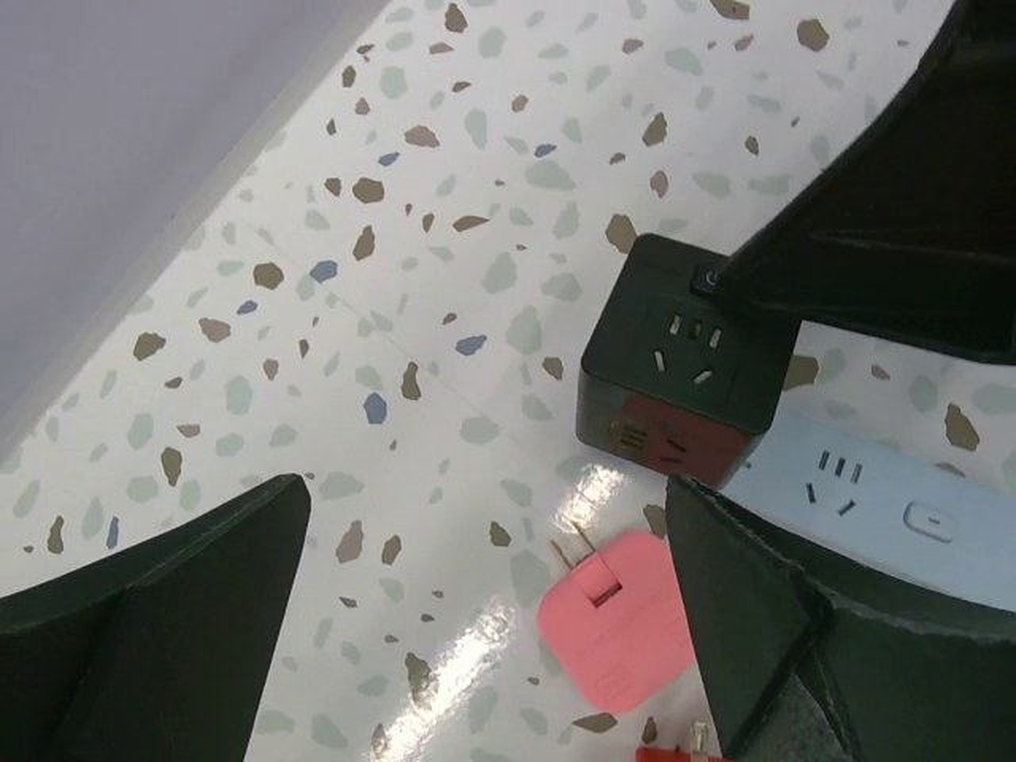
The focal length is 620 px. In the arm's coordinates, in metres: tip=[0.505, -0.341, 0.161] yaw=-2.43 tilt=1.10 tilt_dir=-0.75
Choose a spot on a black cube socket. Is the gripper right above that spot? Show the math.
Black cube socket: at (683, 373)
Where the gripper would land: (559, 513)
Gap right in the image ≈ 0.051 m
Gap up in the image ≈ 0.038 m
Image right, in the arm's axes = (cos(yaw), sin(yaw)) = (cos(-2.43), sin(-2.43)) = (-0.757, -0.653)
Image up, in the arm's axes = (-sin(yaw), cos(yaw)) = (0.653, -0.757)
Move = gap right · image right + gap up · image up = 0.051 · (-0.757, -0.653) + 0.038 · (0.653, -0.757) = (-0.014, -0.062) m
Goal = tip + move = (0.505, -0.341) + (-0.014, -0.062) = (0.491, -0.403) m
Length of the move = √((-0.014)² + (-0.062)²) = 0.064 m
Lined up (within 0.02 m)? 0.064 ≥ 0.02, so no
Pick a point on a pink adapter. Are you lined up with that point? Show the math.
Pink adapter: at (611, 618)
Where the gripper would land: (559, 513)
Gap right in the image ≈ 0.023 m
Gap up in the image ≈ -0.044 m
Image right, in the arm's axes = (cos(yaw), sin(yaw)) = (cos(-2.43), sin(-2.43)) = (-0.757, -0.653)
Image up, in the arm's axes = (-sin(yaw), cos(yaw)) = (0.653, -0.757)
Move = gap right · image right + gap up · image up = 0.023 · (-0.757, -0.653) + (-0.044) · (0.653, -0.757) = (-0.046, 0.018) m
Goal = tip + move = (0.505, -0.341) + (-0.046, 0.018) = (0.459, -0.323) m
Length of the move = √((-0.046)² + 0.018²) = 0.049 m
Lined up (within 0.02 m)? 0.049 ≥ 0.02, so no
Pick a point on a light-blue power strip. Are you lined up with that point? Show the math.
Light-blue power strip: at (897, 515)
Where the gripper would land: (559, 513)
Gap right in the image ≈ 0.134 m
Gap up in the image ≈ -0.003 m
Image right, in the arm's axes = (cos(yaw), sin(yaw)) = (cos(-2.43), sin(-2.43)) = (-0.757, -0.653)
Image up, in the arm's axes = (-sin(yaw), cos(yaw)) = (0.653, -0.757)
Move = gap right · image right + gap up · image up = 0.134 · (-0.757, -0.653) + (-0.003) · (0.653, -0.757) = (-0.103, -0.085) m
Goal = tip + move = (0.505, -0.341) + (-0.103, -0.085) = (0.402, -0.426) m
Length of the move = √((-0.103)² + (-0.085)²) = 0.134 m
Lined up (within 0.02 m)? 0.134 ≥ 0.02, so no
